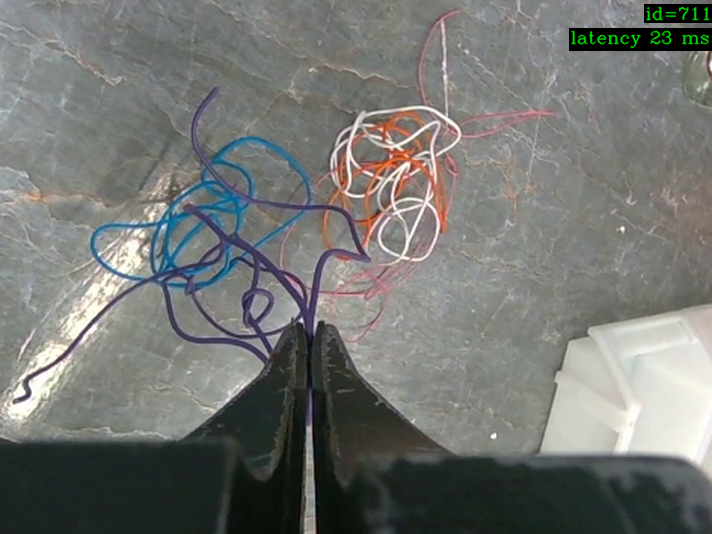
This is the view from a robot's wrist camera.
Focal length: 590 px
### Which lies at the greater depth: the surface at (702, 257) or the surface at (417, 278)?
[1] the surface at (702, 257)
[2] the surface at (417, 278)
[1] the surface at (702, 257)

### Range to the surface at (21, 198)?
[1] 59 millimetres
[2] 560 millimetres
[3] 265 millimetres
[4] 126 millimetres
[3] 265 millimetres

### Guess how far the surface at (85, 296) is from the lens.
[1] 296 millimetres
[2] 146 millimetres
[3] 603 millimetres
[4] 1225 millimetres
[1] 296 millimetres

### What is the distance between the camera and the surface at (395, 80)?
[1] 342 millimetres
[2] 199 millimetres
[1] 342 millimetres

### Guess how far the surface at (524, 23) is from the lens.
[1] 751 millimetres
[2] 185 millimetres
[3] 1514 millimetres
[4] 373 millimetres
[4] 373 millimetres

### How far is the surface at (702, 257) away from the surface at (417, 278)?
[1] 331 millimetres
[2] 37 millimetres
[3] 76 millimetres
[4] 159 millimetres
[1] 331 millimetres

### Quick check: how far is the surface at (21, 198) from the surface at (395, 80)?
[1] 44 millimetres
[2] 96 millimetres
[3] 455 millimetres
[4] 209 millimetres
[4] 209 millimetres

